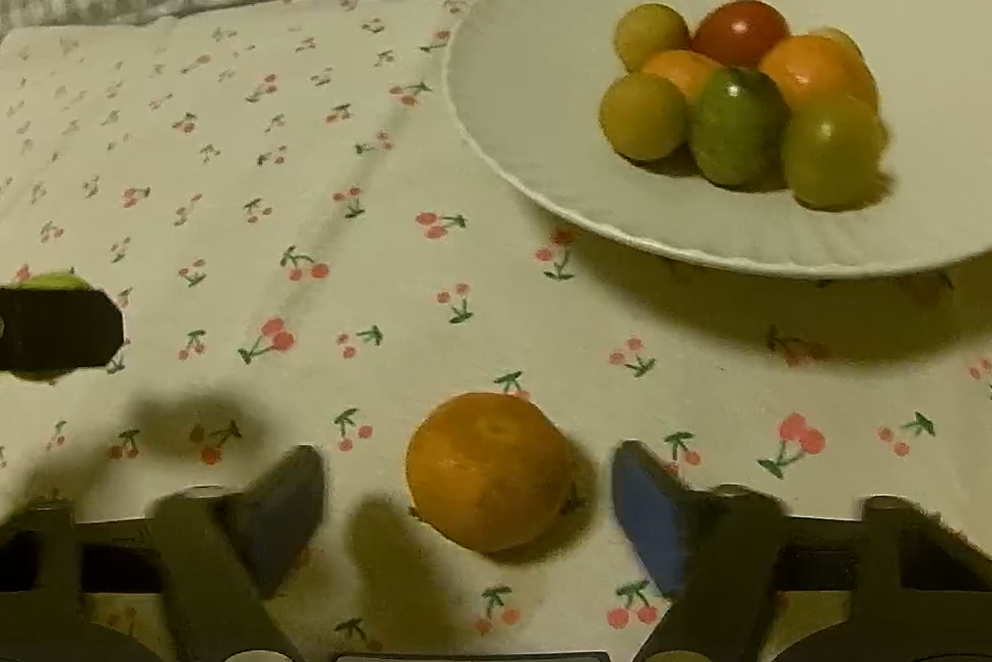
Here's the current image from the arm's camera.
> If a vertical line is drawn on the image halfway between the green fruit at (642, 113) and the orange at (487, 469), is the orange at (487, 469) to its left or right? Answer in JSON.
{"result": "left"}
> Would sliding the green fruit at (642, 113) a little leftward in the image bring it nearer to the orange at (487, 469)? Answer in JSON.
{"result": "yes"}
> Turn this picture through a full turn: is the white ribbed plate at (979, 108) then on the right or left of it? Answer in JSON.
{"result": "right"}
